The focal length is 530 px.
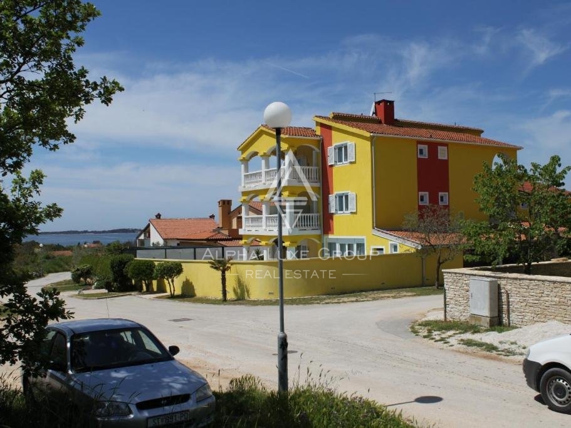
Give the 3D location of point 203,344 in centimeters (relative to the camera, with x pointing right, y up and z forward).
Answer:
(-231, -368, 1504)

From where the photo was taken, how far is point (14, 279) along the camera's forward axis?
18.6 ft

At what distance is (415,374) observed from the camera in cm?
1103

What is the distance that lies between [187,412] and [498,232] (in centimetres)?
1379

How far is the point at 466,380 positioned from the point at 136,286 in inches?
1087

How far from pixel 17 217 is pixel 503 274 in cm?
1355

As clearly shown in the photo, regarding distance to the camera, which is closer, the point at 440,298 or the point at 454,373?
the point at 454,373

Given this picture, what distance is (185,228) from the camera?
62903mm

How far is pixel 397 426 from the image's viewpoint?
7224mm

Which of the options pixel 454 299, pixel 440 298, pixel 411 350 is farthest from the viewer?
pixel 440 298

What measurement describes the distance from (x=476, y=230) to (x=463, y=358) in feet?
21.1

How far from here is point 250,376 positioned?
982 centimetres

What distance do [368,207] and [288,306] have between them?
36.3 ft

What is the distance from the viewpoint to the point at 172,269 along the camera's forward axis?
2974cm

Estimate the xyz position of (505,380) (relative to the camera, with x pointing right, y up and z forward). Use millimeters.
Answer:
(4296, -3243, 10379)

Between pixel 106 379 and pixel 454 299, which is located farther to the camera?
pixel 454 299

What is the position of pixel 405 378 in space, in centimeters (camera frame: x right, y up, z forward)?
(241, -331, 1073)

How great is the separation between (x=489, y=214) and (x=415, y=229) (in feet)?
35.4

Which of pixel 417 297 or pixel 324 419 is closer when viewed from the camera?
pixel 324 419

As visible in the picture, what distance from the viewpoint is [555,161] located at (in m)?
17.3

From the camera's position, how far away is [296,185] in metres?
34.9

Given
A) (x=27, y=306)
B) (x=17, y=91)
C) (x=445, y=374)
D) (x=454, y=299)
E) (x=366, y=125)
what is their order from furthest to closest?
1. (x=366, y=125)
2. (x=454, y=299)
3. (x=445, y=374)
4. (x=17, y=91)
5. (x=27, y=306)

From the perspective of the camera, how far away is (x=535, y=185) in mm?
17543
